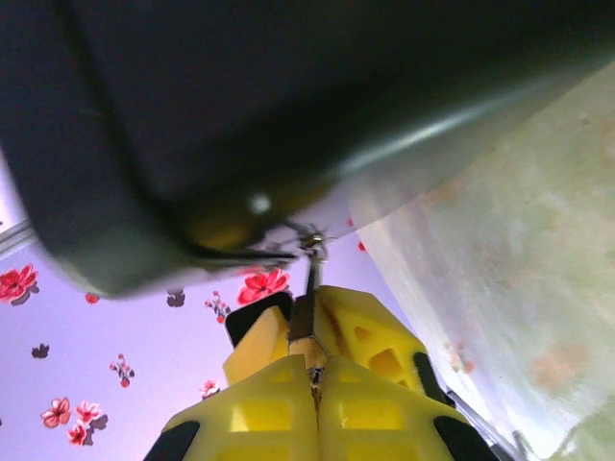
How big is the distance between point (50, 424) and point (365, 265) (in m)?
0.747

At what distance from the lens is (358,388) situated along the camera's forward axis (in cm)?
7.4

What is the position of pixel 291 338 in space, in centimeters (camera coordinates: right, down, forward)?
(-0.5, 3.0, 10.6)

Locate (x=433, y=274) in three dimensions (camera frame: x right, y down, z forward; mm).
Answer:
(102, 35, 307)

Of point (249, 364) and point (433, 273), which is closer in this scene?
point (249, 364)

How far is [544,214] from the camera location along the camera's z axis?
122mm

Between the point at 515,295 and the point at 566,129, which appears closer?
the point at 566,129

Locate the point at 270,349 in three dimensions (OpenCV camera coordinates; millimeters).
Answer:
(-12, 36, 114)

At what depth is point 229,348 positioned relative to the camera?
2.523 feet

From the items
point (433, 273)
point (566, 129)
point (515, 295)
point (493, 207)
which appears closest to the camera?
point (566, 129)

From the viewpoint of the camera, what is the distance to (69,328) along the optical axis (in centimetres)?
81.6

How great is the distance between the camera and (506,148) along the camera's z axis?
0.123 meters

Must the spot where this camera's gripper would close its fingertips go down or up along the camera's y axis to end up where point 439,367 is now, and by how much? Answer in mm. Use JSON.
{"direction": "down", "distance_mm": 180}

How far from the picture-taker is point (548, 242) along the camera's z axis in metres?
0.129

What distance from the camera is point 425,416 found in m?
0.063

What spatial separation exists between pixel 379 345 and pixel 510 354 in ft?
0.512

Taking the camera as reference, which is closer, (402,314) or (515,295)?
(515,295)

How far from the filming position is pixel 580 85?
0.084m

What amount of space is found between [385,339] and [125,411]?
841 millimetres

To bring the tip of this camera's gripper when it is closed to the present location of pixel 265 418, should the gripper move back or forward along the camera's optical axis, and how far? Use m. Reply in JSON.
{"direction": "back", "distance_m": 0.020}

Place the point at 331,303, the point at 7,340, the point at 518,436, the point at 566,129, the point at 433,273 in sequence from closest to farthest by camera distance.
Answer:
the point at 566,129 < the point at 331,303 < the point at 433,273 < the point at 518,436 < the point at 7,340

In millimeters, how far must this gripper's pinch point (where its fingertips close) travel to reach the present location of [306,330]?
16

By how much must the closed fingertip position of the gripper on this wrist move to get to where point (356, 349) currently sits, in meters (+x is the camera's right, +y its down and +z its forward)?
(0.013, 0.001, 0.025)

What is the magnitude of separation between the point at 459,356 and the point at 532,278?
271mm

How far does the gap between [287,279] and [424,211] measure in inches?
22.08

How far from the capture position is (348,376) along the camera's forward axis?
8.0 centimetres

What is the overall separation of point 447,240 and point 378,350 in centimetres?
13.0
